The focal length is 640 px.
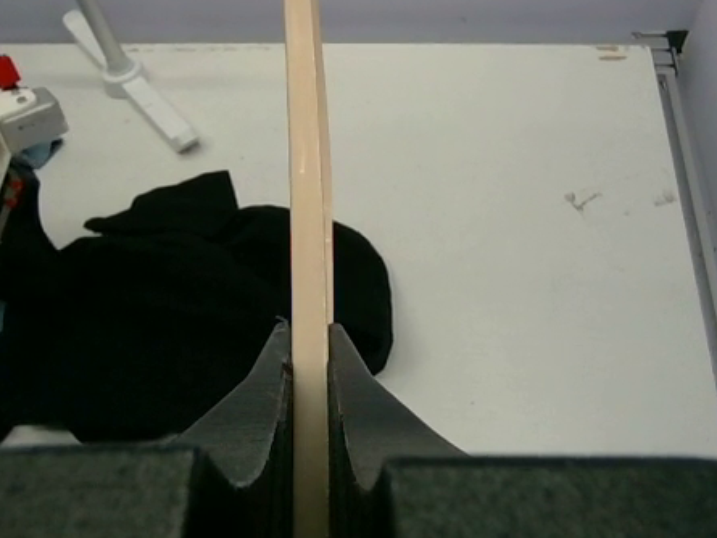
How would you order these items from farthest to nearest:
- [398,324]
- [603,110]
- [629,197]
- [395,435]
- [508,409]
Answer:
[603,110] > [629,197] > [398,324] > [508,409] > [395,435]

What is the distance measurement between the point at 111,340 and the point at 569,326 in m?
0.41

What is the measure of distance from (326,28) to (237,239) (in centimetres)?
38.8

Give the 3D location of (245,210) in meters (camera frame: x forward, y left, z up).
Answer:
(0.660, 0.119, 0.062)

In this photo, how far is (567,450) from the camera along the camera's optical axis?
50.7 centimetres

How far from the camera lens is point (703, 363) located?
0.54m

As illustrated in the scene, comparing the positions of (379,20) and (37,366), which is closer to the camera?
(37,366)

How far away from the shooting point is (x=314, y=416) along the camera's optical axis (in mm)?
111

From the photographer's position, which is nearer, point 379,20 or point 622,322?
point 622,322

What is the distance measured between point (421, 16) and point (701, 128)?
1.194 feet

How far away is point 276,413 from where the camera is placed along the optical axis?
0.303ft

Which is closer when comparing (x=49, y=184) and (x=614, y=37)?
(x=49, y=184)

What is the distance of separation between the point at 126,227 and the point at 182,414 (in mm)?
226

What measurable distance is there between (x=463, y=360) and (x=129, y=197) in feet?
1.35

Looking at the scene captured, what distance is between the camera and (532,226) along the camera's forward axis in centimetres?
63.5

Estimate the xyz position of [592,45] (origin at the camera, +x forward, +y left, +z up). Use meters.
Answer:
(0.788, -0.288, 0.276)

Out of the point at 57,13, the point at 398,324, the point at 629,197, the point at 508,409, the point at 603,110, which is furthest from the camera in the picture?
the point at 57,13

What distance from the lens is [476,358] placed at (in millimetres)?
559

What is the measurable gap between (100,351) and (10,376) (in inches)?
3.29

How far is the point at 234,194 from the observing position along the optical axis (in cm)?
68.4

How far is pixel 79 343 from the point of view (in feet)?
1.84

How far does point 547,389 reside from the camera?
1.766ft

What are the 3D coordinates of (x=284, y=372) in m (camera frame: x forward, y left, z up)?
(0.112, 0.013, -0.018)
